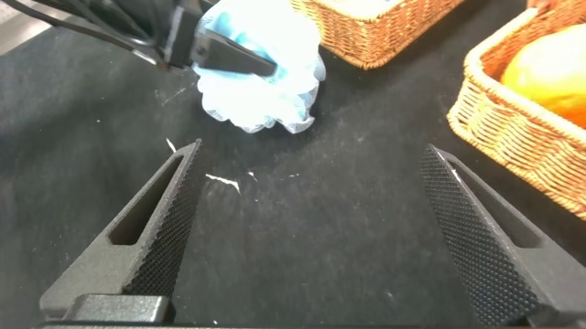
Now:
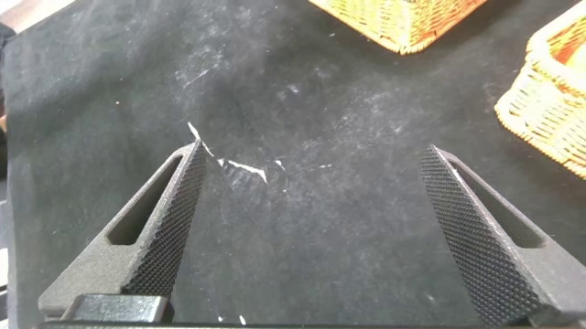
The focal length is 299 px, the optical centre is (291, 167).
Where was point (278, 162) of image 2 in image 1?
[251, 173]
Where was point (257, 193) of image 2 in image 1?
[231, 203]
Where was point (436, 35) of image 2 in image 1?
[395, 51]
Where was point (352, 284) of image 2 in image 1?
[318, 285]
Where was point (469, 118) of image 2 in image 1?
[424, 127]
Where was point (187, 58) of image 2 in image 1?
[166, 77]
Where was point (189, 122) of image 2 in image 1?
[167, 139]
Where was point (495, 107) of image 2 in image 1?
[447, 116]
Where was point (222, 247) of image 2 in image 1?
[198, 256]
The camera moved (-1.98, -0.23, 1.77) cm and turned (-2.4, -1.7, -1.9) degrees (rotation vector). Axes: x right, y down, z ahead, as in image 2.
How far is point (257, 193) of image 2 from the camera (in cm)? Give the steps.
Same point in image 1: (231, 203)
Lens distortion: small
Without the rotation = (231, 203) rotated by (2.4, 1.7, 1.9) degrees = (239, 188)
Shift in x = 239 - 257 = -18 px
Pixels from centre = 239 - 291 = -52 px
Depth = (focal length * move right - pixels from centre * move ahead) / shift = (299 * (-1.98) - (-52) * 1.77) / (-18) = (-592.02 - (-92.04)) / (-18) = -499.98 / (-18) = 27.8 cm
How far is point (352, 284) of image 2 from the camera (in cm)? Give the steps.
Same point in image 1: (318, 285)
Lens distortion: small
Without the rotation = (318, 285) rotated by (2.4, 1.7, 1.9) degrees = (323, 272)
Shift in x = 323 - 352 = -29 px
Pixels from centre = 323 - 291 = 32 px
Depth = (focal length * move right - pixels from centre * move ahead) / shift = (299 * (-1.98) - 32 * 1.77) / (-29) = (-592.02 - 56.64) / (-29) = -648.66 / (-29) = 22.4 cm
